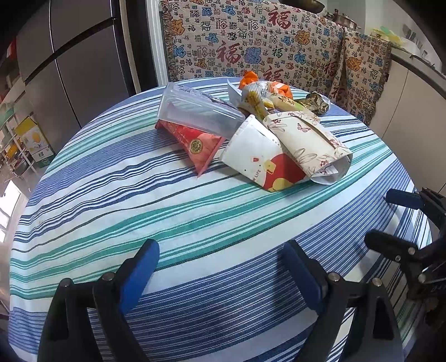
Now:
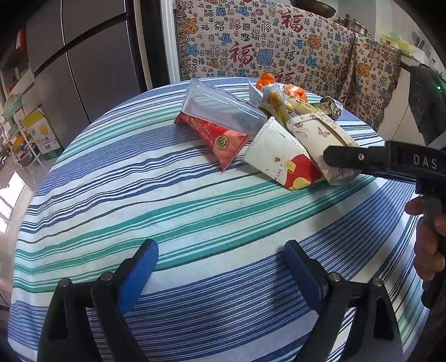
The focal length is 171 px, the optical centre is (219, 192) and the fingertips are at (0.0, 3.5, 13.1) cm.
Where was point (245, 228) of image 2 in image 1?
[220, 233]
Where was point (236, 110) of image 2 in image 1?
[211, 112]
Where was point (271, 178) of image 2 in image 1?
[250, 179]
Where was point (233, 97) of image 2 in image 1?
[209, 99]
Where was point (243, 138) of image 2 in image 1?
[216, 140]
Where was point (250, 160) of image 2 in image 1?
[228, 162]
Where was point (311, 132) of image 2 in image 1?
[289, 127]
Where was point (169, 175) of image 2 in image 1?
[147, 181]
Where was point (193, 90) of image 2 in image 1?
[166, 95]
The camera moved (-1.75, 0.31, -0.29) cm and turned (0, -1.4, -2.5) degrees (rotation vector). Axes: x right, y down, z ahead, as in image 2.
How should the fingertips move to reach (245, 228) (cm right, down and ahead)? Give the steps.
Match in image 1: (220, 233)
Lens distortion: small
Without the rotation = (220, 233) rotated by (0, 1.4, 2.5) degrees = (222, 233)
Disparity in x = 222 - 245 = -23 px
Pixels from centre = 222 - 219 = 3 px
Depth = (focal length * move right - pixels from centre * move ahead) / disparity = (171 * (-1.75) - 3 * (-0.29)) / (-23) = (-299.25 - (-0.87)) / (-23) = -298.38 / (-23) = 13.0 cm
Right of the camera = (x - centre x) * depth / focal length = (245 - 219) * 13.0 / 171 = 2.0 cm
Down from the camera = (y - centre y) * depth / focal length = (228 - 192) * 13.0 / 171 = 2.7 cm
From the fingertips = (right, down, depth) - fingertips = (2.0, 2.7, 13.0) - (0.0, 3.5, 13.1) = (2.0, -0.8, -0.1) cm
Between the fingers? yes
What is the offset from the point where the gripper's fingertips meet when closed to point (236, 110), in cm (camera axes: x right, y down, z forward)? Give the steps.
Match in image 1: (211, 112)
Lens distortion: too large to triangulate
Depth ≈ 16.0 cm
Right of the camera ≈ 1.7 cm
Down from the camera ≈ -8.4 cm
From the fingertips = (right, down, depth) - fingertips = (1.7, -8.4, 16.0) - (0.0, 3.5, 13.1) = (1.7, -11.9, 2.9) cm
Between the fingers? no
